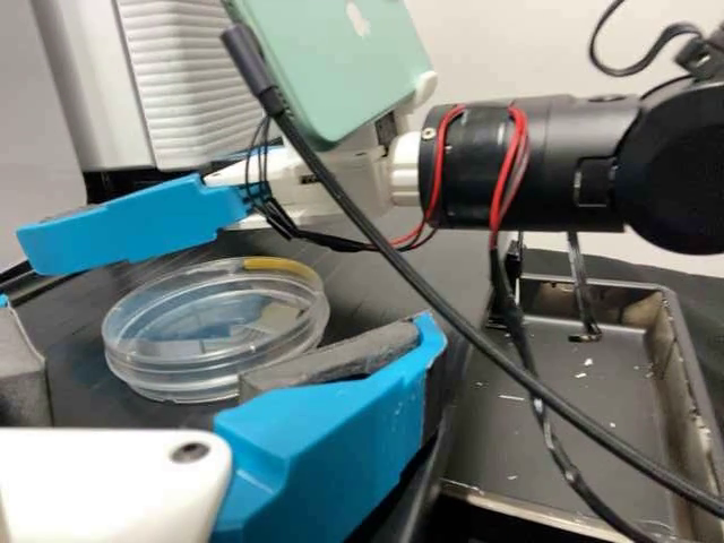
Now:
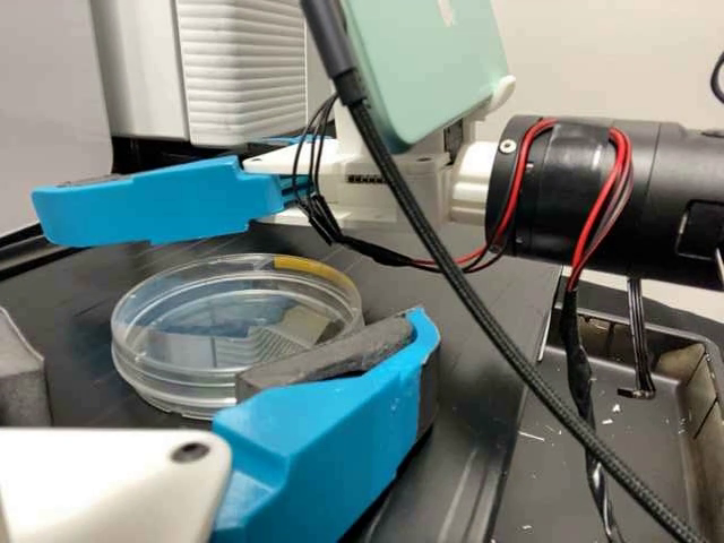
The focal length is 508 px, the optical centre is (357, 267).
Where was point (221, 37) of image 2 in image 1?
[173, 67]
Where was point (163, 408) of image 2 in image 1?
[156, 399]
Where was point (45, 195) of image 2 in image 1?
[29, 231]
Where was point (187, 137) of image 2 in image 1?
[153, 164]
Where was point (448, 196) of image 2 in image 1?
[387, 183]
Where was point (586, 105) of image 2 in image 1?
[529, 85]
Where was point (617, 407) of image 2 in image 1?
[589, 361]
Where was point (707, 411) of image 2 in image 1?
[668, 351]
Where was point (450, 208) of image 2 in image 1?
[391, 194]
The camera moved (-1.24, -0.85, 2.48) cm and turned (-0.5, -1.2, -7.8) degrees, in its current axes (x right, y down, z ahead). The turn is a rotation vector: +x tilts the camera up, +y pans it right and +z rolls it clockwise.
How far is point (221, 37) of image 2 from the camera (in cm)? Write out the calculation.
Same point in image 1: (173, 67)
Lens distortion: small
Corrected for the turn = (173, 67) rotated by (0.5, 1.2, 7.8) degrees = (213, 41)
Parallax in x = 213 - 221 = -8 px, too small to triangulate
Estimated depth ≈ 32.4 cm
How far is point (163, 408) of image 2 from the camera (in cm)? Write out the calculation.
Same point in image 1: (156, 399)
Lens distortion: small
Corrected for the turn = (156, 399) rotated by (0.5, 1.2, 7.8) degrees = (153, 366)
Parallax in y = 366 - 408 = -42 px
Pixels from centre = 366 - 267 = 99 px
Depth = (focal length · move down - pixels from centre · move ahead) / parallax = (508 · (-0.85) - 99 · 2.48) / (-42) = (-431.8 - 245.52) / (-42) = -677.32 / (-42) = 16.1 cm
